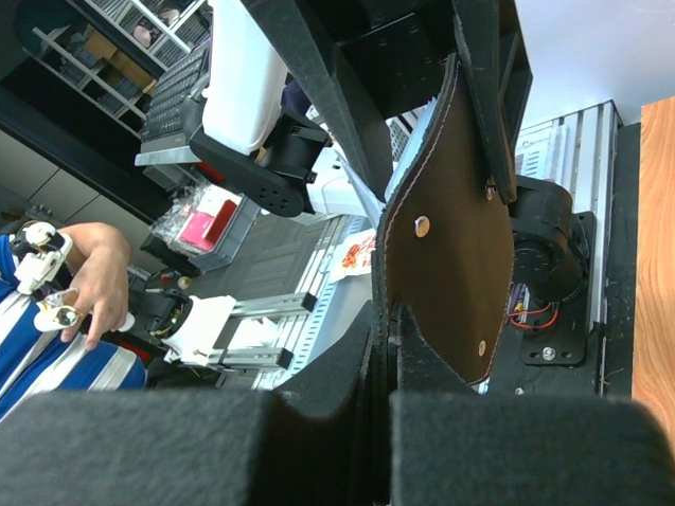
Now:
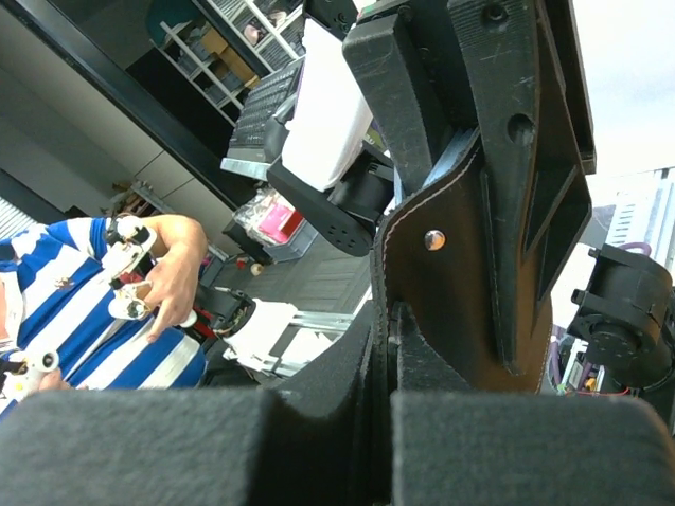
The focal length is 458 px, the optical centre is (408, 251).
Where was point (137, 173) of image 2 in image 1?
[30, 196]
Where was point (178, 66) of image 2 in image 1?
[62, 76]
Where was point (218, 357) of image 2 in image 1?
[160, 362]
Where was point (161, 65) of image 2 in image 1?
[41, 75]
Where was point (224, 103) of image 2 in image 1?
[122, 112]
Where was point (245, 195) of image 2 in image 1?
[160, 207]
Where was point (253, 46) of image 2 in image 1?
[147, 48]
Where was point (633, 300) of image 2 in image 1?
[541, 217]
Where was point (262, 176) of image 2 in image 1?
[185, 157]
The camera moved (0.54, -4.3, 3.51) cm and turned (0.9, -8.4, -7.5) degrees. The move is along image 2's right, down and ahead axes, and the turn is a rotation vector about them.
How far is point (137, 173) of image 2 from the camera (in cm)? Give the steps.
Same point in image 1: (30, 196)
Lens distortion: small
Corrected for the turn = (30, 196) rotated by (-0.9, 8.4, 7.5) degrees = (140, 168)
Shift in y = 168 - 173 = -5 px, too small to triangulate
Estimated depth: about 407.0 cm
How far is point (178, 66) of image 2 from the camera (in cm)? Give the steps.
Same point in image 1: (62, 76)
Lens distortion: small
Corrected for the turn = (62, 76) rotated by (-0.9, 8.4, 7.5) degrees = (181, 64)
Shift in x = 181 - 178 = 3 px, too small to triangulate
Estimated depth: about 416.1 cm
